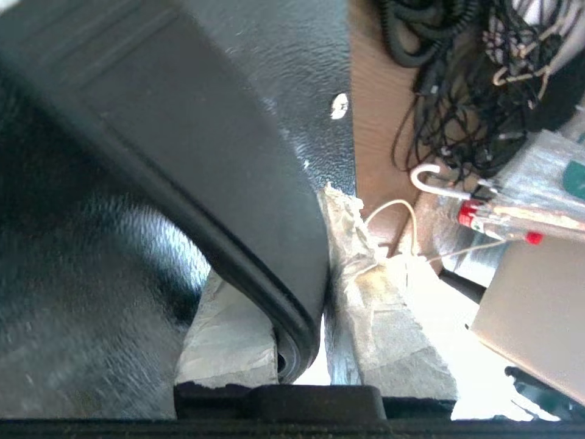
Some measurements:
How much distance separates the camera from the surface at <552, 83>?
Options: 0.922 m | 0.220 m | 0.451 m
0.922 m

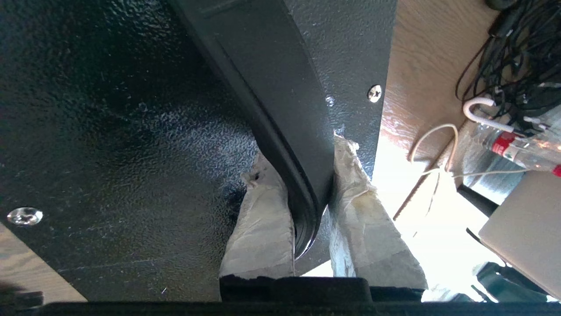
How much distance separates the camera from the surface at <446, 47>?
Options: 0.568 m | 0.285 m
0.568 m

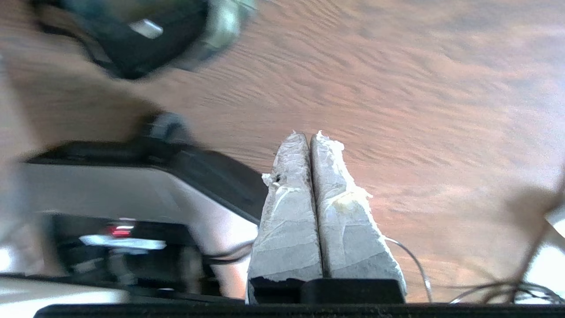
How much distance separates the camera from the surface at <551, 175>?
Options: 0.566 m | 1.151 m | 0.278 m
0.566 m

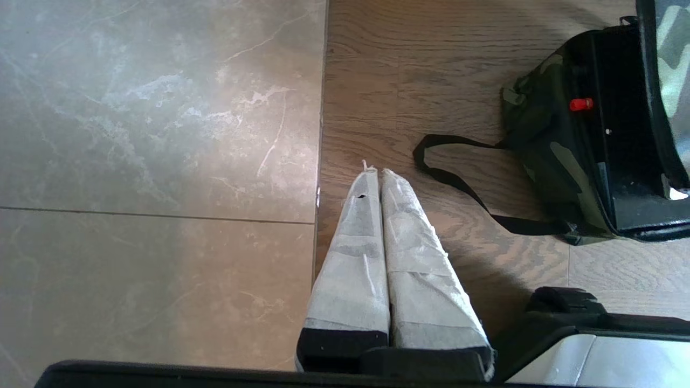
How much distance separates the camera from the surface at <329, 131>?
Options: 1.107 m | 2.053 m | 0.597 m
0.597 m

